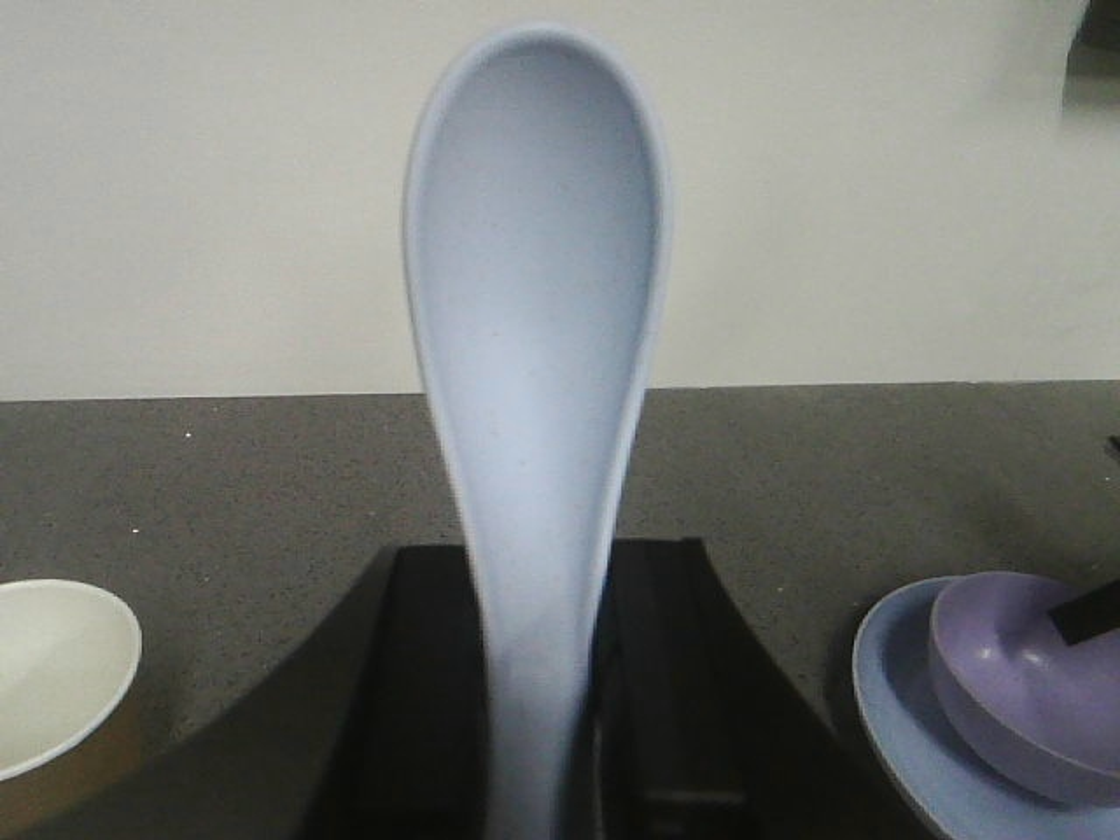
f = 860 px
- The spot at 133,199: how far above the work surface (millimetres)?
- 163 millimeters
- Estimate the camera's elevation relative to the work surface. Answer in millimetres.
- 384 millimeters
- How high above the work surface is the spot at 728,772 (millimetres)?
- 321 millimeters
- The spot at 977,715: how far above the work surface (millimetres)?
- 50 millimeters
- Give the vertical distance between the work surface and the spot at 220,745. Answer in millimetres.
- 321 millimeters
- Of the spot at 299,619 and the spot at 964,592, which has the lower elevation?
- The spot at 299,619
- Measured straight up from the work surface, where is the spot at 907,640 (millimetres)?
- 21 millimeters
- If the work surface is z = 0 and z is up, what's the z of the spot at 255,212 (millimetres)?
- 155 millimeters
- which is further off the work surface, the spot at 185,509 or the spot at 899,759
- The spot at 899,759
